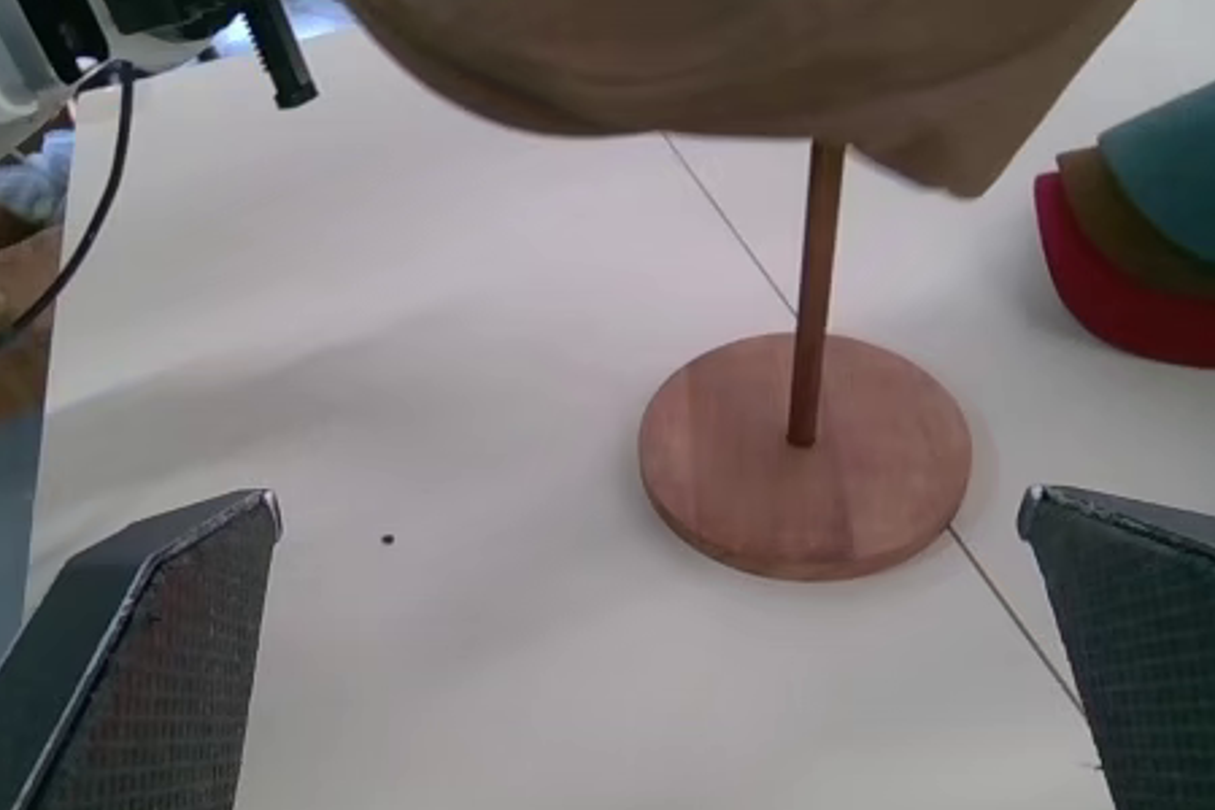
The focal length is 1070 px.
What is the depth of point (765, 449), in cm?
45.8
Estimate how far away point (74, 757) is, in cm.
6.1
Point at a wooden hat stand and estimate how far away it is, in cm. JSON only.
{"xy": [811, 463], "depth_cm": 45.0}
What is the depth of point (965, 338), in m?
0.504
